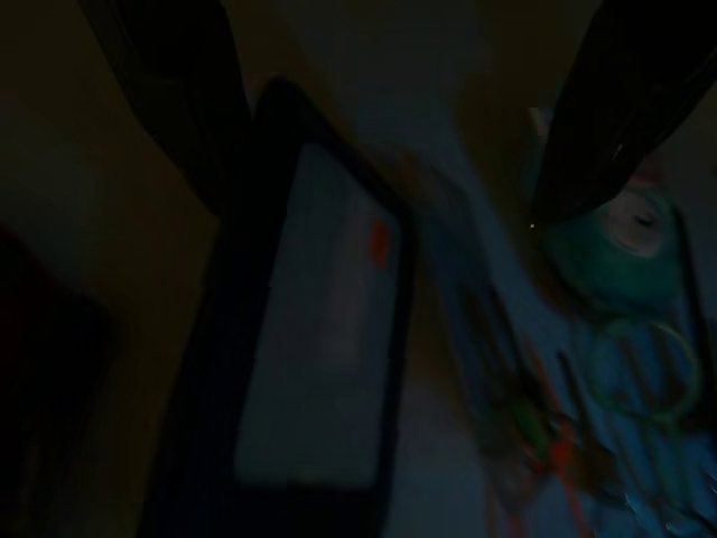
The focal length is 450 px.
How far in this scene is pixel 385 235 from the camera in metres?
0.14

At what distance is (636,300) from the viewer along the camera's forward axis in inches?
7.26

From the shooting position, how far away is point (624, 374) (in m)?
0.20

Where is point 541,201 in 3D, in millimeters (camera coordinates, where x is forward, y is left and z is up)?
(98, -40, 17)

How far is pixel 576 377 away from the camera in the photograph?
0.19 m

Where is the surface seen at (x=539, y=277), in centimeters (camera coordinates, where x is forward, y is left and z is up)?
(19.3, -7.9, 0.0)

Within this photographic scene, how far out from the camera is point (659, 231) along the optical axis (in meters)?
0.18

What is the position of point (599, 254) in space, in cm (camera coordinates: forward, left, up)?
(18.0, -9.8, 0.9)

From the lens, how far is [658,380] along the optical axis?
0.651 ft

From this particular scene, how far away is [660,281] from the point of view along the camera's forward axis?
182mm

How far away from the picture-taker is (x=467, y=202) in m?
0.18

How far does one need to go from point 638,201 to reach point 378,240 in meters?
0.12

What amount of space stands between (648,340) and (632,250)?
5.0 cm

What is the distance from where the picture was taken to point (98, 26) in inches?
2.32
